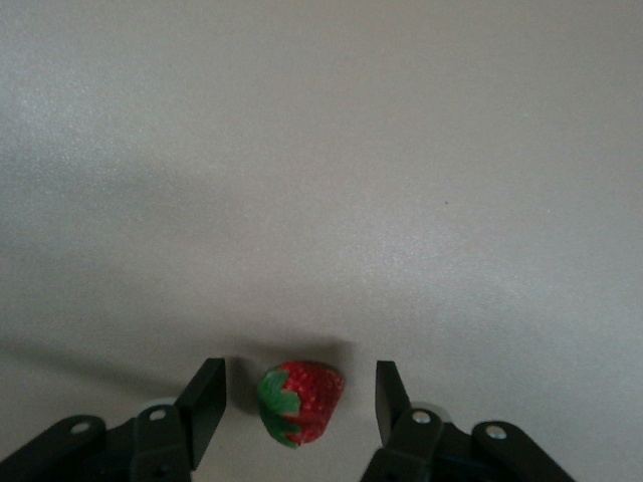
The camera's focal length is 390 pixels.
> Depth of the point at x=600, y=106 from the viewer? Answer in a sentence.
The point at x=600, y=106 lies at roughly 18.4 cm from the camera.
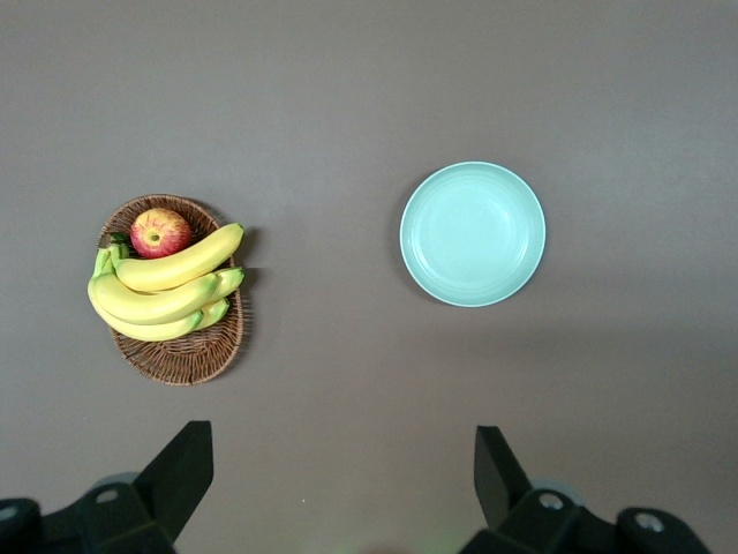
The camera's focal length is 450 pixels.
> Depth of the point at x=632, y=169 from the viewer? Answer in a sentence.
The point at x=632, y=169 lies at roughly 61.4 cm from the camera.
